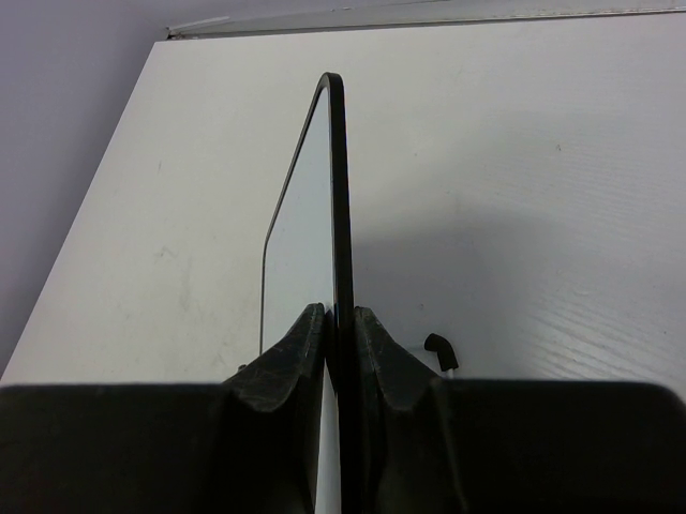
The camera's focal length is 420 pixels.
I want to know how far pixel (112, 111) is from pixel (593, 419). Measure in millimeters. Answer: 832 millimetres
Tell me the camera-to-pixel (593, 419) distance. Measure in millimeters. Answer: 32 millimetres
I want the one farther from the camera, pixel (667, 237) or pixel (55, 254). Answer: Pixel (55, 254)
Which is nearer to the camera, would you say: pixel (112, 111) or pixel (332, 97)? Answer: Pixel (332, 97)
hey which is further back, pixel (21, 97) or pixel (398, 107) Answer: Pixel (21, 97)
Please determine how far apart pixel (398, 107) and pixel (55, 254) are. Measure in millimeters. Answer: 658 millimetres
